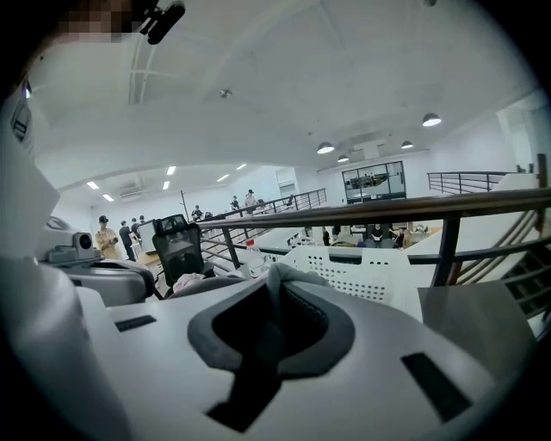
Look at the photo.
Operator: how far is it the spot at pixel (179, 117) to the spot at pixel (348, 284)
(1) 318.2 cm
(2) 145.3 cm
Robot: 1
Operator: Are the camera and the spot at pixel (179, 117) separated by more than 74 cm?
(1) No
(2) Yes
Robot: 2
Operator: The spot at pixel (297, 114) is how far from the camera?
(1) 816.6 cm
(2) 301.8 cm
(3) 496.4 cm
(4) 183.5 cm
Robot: 2
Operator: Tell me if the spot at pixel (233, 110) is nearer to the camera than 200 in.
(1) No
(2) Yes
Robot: 2
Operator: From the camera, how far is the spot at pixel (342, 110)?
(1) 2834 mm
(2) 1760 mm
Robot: 1
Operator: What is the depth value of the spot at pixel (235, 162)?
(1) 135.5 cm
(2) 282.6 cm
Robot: 2
